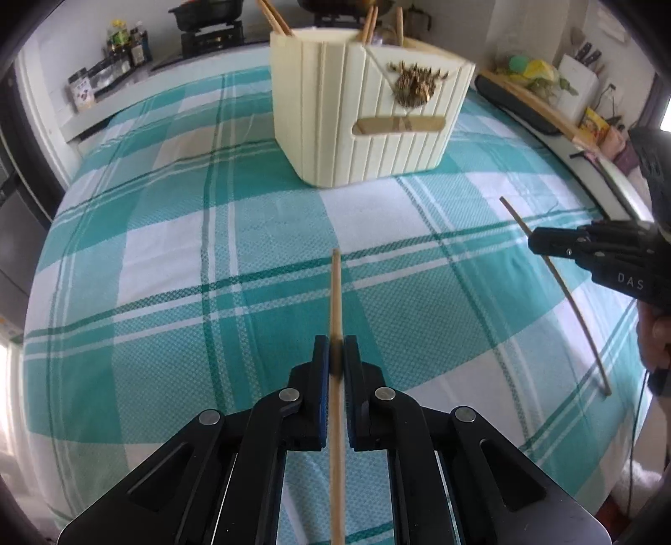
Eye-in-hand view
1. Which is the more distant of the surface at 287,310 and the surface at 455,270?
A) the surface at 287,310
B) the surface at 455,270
B) the surface at 455,270
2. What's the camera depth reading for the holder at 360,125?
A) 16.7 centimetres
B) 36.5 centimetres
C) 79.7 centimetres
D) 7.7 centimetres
A) 16.7 centimetres
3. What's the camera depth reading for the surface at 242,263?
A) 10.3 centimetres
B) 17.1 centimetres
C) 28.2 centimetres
B) 17.1 centimetres
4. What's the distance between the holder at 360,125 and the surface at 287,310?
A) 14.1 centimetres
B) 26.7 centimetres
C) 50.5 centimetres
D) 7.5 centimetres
A) 14.1 centimetres
